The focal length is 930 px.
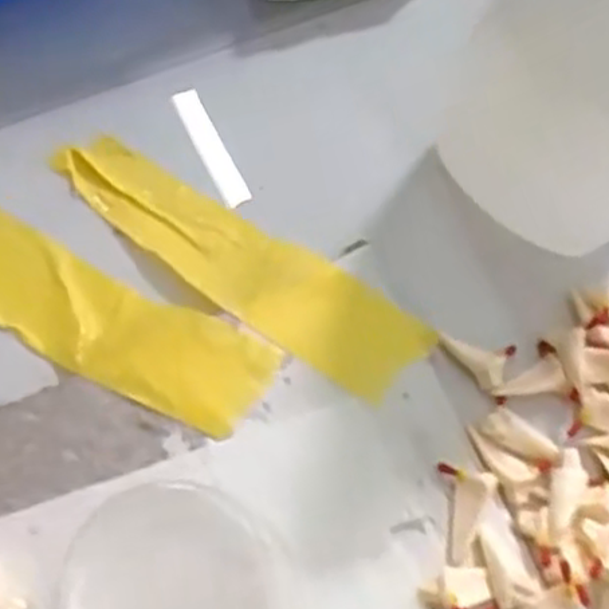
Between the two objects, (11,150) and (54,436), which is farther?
(11,150)

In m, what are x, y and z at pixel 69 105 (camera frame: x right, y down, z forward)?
(-0.050, -0.043, 0.197)

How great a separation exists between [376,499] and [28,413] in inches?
2.53

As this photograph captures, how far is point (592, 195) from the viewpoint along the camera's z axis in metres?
0.18

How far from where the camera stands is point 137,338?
6.96 inches

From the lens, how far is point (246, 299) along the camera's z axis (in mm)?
178

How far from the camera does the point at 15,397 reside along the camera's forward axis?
0.17 metres

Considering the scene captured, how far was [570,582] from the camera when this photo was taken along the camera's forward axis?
0.16 meters

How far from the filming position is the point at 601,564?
16.1 centimetres

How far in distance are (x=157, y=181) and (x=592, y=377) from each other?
0.10 meters

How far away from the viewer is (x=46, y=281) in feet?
0.60

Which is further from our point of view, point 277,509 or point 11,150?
point 11,150

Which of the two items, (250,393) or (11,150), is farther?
(11,150)

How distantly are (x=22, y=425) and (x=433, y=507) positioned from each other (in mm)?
75

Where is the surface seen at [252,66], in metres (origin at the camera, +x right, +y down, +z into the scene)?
(-0.012, -0.054, 0.208)

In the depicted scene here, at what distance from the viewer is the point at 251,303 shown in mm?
177

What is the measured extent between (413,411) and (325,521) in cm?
2.7

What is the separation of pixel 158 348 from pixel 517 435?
68 millimetres

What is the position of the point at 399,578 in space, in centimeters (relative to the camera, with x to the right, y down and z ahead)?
(1.6, 4.6, 16.1)

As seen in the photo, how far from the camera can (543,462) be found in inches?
6.77

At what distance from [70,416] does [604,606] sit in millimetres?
100
